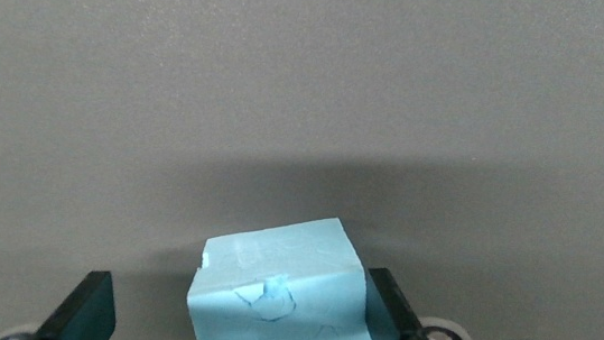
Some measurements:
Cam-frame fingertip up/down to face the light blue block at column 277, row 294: up
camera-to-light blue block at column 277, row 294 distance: 14 cm
